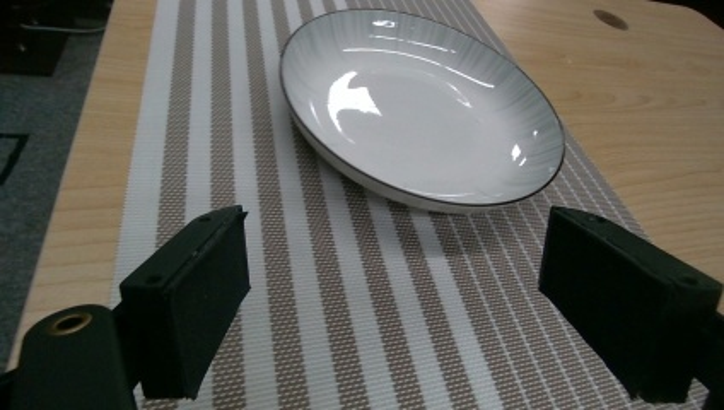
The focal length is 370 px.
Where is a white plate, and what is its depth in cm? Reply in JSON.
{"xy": [420, 113], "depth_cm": 25.4}
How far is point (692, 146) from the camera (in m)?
0.330
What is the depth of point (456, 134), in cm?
24.8
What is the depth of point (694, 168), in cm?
30.7
